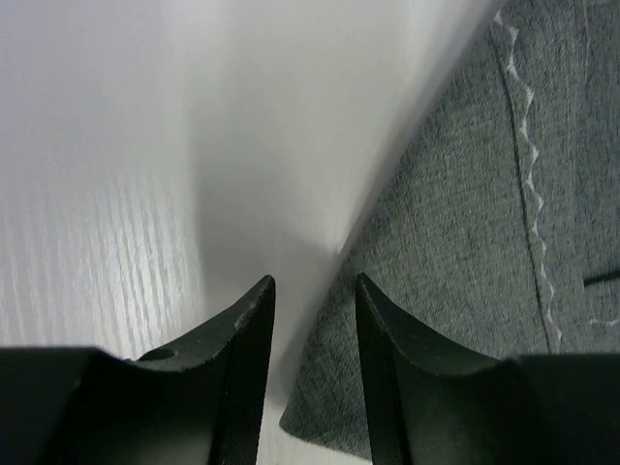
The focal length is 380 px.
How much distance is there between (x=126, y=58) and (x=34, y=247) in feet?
0.236

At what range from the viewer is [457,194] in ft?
0.522

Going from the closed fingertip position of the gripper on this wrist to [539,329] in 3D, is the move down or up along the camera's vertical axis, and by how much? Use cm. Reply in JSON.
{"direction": "down", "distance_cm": 2.7}

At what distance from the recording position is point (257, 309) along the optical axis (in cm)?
10.8

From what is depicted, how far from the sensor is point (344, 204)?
15.3 cm

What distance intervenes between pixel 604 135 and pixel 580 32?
47 mm

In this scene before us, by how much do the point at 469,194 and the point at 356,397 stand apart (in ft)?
0.326

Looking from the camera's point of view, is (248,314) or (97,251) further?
(97,251)

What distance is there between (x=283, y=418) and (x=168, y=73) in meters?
0.141

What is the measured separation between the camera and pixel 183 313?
0.474 feet

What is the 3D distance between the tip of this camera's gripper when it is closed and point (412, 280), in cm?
4.4

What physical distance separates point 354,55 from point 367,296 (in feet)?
0.299

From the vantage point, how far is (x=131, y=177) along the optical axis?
0.133 metres

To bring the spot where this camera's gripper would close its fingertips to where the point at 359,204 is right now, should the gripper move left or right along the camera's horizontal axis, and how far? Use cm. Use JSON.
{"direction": "right", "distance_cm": 2.0}

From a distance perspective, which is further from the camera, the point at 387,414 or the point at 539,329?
the point at 539,329

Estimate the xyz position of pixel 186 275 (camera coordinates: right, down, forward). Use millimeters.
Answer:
(-48, 16, 143)

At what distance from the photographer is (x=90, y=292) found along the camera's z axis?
0.136 m

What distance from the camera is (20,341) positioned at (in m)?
0.133

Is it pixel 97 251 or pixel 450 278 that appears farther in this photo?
pixel 450 278

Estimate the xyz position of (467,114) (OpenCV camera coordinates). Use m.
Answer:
(0.062, -0.049, 0.154)

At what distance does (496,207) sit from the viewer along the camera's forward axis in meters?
0.163

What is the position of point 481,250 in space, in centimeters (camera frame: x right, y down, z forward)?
(7.3, 0.7, 16.6)

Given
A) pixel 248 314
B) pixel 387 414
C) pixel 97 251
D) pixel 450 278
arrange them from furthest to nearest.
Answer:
pixel 450 278
pixel 97 251
pixel 248 314
pixel 387 414

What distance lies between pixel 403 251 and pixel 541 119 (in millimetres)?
81

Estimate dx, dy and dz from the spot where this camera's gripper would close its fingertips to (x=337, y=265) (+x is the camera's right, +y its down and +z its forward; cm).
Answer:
(1.1, -0.6, 0.6)

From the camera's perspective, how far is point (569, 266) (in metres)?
0.179

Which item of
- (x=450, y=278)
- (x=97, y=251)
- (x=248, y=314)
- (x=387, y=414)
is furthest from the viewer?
(x=450, y=278)
